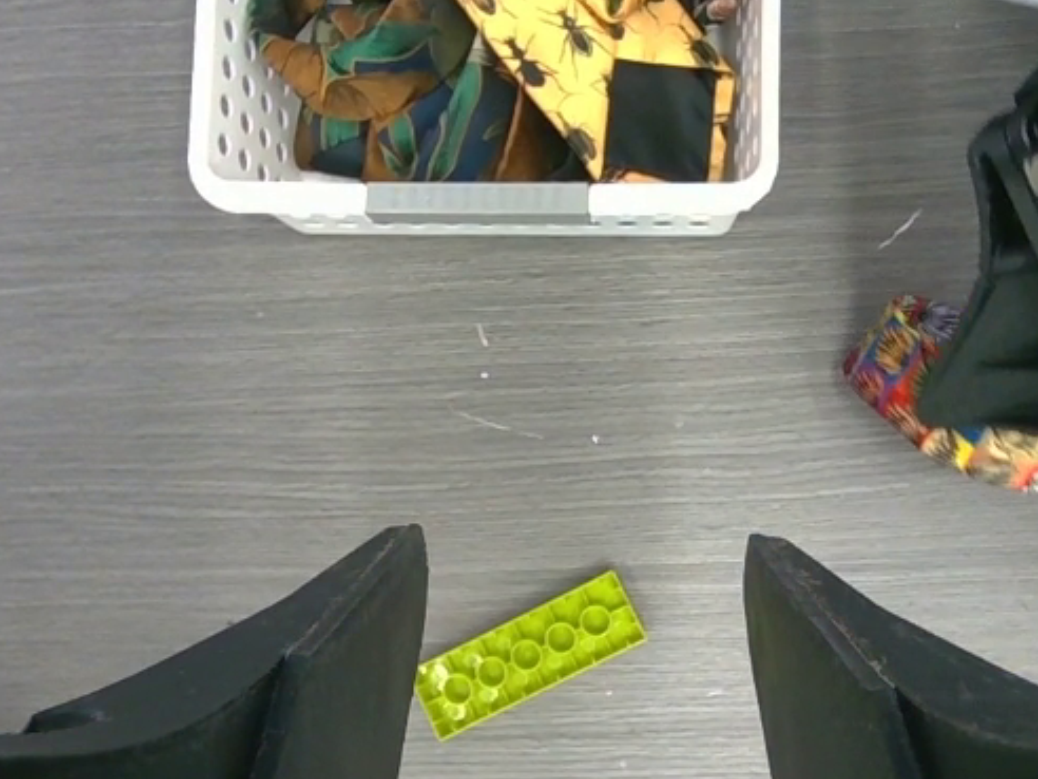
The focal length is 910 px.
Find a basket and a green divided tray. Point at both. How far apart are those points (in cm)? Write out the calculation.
Basket: at (239, 125), depth: about 35.0 cm
Green divided tray: at (581, 630), depth: about 37.6 cm
Gap across the image: about 23.9 cm
Depth gap = 37.6 - 35.0 = 2.6 cm
Total distance = sqrt(gap across the image^2 + depth gap^2) = sqrt(23.9^2 + 2.6^2) = 24.0 cm
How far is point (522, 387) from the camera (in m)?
0.398
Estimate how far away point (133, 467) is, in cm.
40.4
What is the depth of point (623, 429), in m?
0.394
